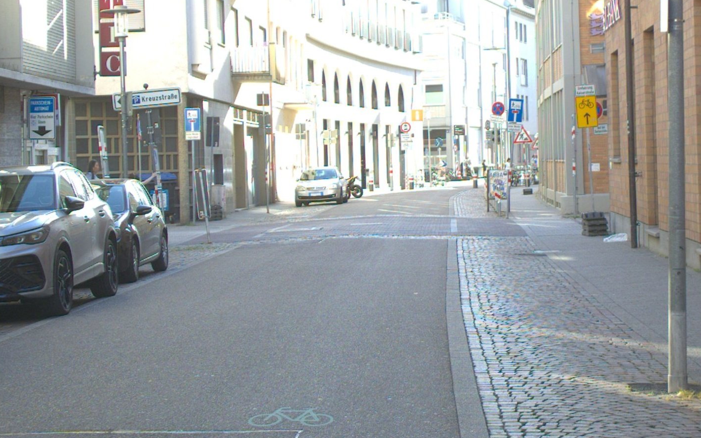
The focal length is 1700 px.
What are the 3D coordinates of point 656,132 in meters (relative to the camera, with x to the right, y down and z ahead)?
(5.15, -1.46, 28.65)

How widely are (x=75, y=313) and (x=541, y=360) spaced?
6.70 meters

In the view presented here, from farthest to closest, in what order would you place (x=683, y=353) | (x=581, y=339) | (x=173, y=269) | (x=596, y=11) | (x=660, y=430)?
(x=596, y=11), (x=173, y=269), (x=581, y=339), (x=683, y=353), (x=660, y=430)

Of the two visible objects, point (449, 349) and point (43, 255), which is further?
point (43, 255)

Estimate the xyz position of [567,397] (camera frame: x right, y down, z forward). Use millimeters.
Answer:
(1419, 1155, 11114)

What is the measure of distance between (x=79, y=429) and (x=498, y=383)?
3174mm

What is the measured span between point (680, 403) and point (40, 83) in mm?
20677

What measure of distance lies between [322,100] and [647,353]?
58.5 m

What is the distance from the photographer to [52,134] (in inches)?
1171

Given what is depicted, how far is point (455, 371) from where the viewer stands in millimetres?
12362

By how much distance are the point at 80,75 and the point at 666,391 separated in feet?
79.5

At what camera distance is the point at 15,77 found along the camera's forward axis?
1082 inches

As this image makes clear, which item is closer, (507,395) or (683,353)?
(507,395)

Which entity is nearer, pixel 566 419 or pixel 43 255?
pixel 566 419

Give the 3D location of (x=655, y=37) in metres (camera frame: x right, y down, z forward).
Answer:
(5.05, -2.99, 28.13)

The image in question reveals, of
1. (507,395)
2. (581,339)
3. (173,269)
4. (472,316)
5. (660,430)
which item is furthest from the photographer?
(173,269)

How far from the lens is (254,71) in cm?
5527

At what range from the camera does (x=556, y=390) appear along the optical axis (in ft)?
37.1

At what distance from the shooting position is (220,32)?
48454 millimetres

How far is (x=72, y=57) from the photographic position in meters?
33.0

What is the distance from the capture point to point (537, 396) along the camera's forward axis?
36.5ft

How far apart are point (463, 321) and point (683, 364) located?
368 cm

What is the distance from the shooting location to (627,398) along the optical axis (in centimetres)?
1095
